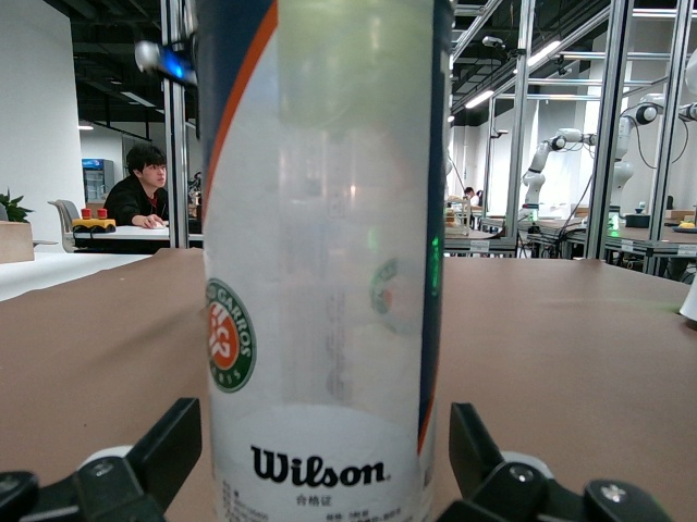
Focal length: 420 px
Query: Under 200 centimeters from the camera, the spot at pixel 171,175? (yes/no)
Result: yes
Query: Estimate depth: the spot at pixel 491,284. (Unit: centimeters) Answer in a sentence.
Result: The spot at pixel 491,284 appears at a camera distance of 80.9 centimeters.
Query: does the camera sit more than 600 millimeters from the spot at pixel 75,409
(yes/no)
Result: no
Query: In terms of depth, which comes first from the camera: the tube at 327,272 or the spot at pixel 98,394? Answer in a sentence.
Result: Measured from the camera, the closer of the tube at 327,272 and the spot at pixel 98,394 is the tube at 327,272.
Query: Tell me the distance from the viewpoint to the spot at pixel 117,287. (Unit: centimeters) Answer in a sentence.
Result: The estimated depth of the spot at pixel 117,287 from the camera is 71.1 centimeters.
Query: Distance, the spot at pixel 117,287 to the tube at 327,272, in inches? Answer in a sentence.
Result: The distance separating the spot at pixel 117,287 and the tube at 327,272 is roughly 28.6 inches.
